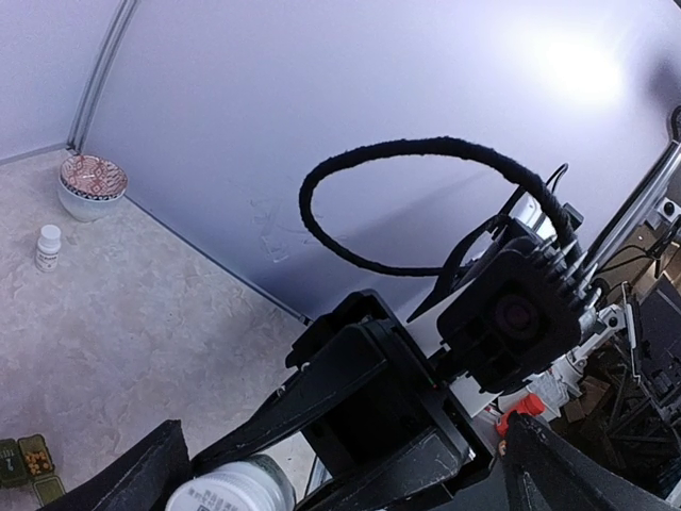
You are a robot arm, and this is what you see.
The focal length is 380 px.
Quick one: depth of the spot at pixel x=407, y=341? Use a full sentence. In camera coordinates, the spot at pixel x=407, y=341 has a depth of 154 mm.
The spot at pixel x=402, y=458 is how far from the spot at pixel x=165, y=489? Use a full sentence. The real-world distance between the spot at pixel x=165, y=489 and the spot at pixel x=402, y=458 is approximately 75 mm.
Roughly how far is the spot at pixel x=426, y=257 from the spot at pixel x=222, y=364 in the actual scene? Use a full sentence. The vector from the spot at pixel x=426, y=257 to the spot at pixel x=222, y=364 has a length of 395 mm.
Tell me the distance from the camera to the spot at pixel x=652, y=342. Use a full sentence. Measured from the camera, the spot at pixel x=652, y=342 is 3093 mm away.
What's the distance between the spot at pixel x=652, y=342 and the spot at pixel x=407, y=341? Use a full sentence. Taking depth into account, the spot at pixel x=652, y=342 and the spot at pixel x=407, y=341 are 4605 mm apart.
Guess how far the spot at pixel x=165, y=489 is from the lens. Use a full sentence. The photo places the spot at pixel x=165, y=489 at a depth of 79 mm.
